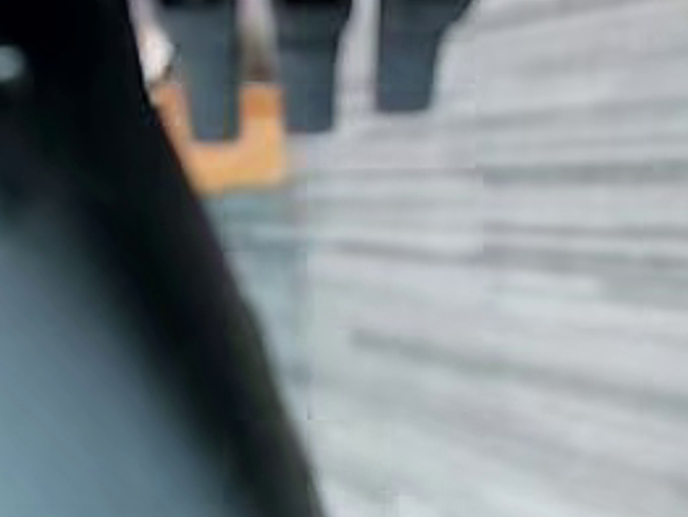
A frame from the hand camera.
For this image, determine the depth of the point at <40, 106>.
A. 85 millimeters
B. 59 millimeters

B

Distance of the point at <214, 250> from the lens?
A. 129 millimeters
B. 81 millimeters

B

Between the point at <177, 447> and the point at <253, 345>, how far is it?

13 millimeters.

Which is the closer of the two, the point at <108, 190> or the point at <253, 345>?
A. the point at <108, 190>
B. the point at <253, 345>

A

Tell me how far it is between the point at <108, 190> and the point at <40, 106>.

8 millimeters.

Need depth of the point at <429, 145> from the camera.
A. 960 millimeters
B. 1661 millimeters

A

